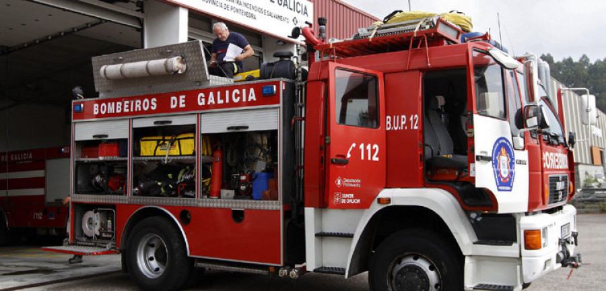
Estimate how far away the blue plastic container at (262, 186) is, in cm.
669.9
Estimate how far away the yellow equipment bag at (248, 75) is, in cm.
751.0
